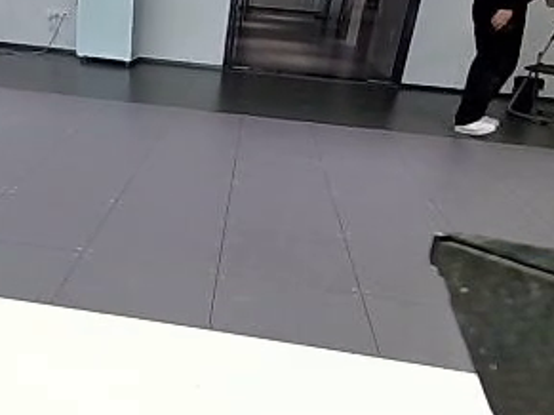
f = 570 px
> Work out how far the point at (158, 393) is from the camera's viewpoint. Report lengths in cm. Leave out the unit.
36.8
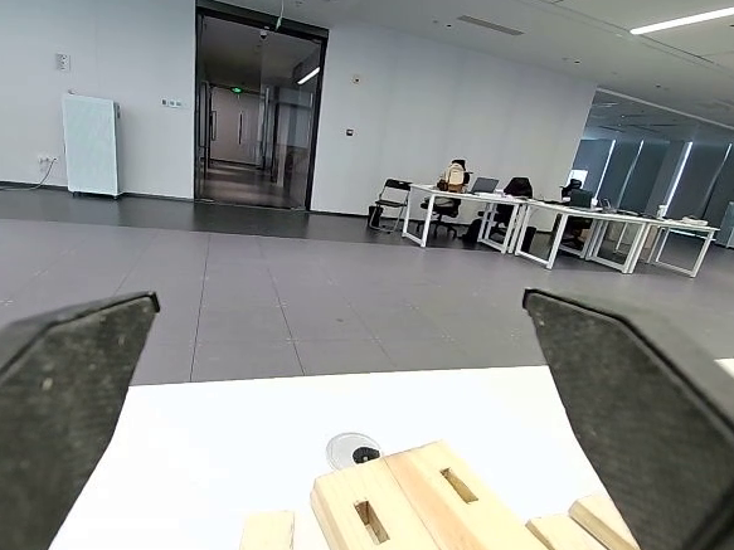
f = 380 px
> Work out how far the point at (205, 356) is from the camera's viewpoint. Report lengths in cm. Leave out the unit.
155.1
